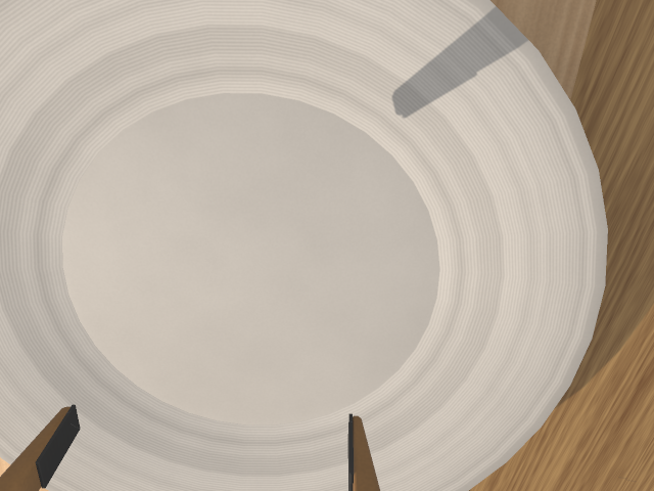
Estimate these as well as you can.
Out of the spot at (619, 467) and the plate at (287, 240), closest to the camera is the plate at (287, 240).
From the viewpoint of this photo, the spot at (433, 469) is 8.5 in away.
In the real scene, the plate at (287, 240) and the spot at (433, 469) are separated by 4.0 in, point to point.
In this image, the depth of the spot at (594, 311) is roughly 7.2 in.
